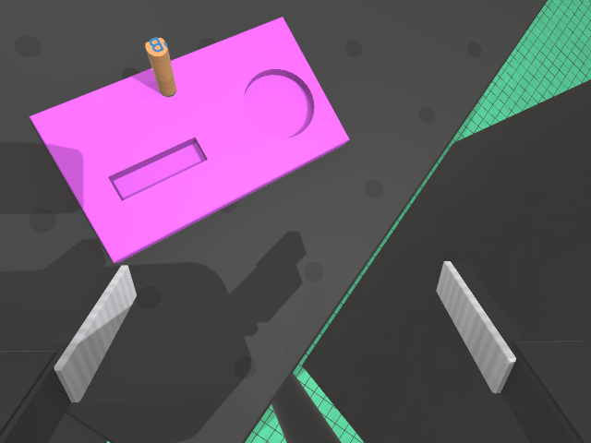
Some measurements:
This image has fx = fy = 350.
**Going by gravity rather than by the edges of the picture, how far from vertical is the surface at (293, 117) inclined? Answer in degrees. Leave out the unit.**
90

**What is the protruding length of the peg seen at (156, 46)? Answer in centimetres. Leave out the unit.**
3

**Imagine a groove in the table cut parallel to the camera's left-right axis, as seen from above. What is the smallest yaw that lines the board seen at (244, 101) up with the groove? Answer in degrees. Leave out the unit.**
30

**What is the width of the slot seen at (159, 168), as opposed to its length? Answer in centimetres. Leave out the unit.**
1

